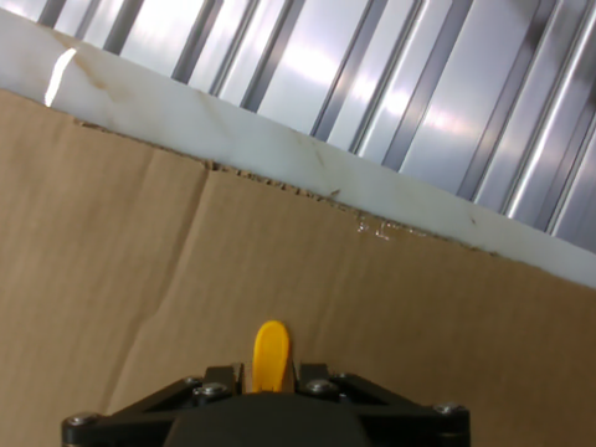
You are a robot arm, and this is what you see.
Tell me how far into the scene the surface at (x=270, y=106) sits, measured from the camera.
Around 29.3cm.

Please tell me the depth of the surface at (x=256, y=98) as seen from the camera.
Around 29.4cm.

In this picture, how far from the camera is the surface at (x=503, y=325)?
Around 27.4cm.

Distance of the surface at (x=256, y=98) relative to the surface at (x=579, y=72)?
Around 16.3cm.

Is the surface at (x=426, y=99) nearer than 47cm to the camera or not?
Yep.

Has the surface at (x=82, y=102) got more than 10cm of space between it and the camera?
Yep.

